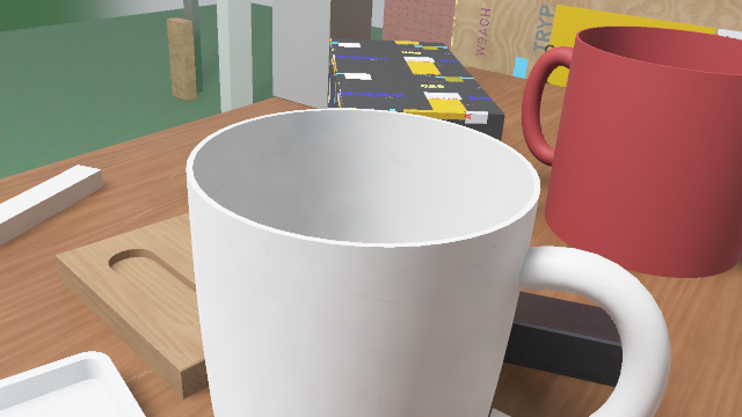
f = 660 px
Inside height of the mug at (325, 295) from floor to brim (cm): 8.4
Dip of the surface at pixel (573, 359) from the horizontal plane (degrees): 90
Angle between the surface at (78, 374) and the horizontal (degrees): 90
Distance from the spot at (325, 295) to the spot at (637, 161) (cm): 19.5
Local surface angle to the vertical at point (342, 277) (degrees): 0
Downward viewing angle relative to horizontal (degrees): 26
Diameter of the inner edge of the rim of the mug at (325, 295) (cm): 7.9
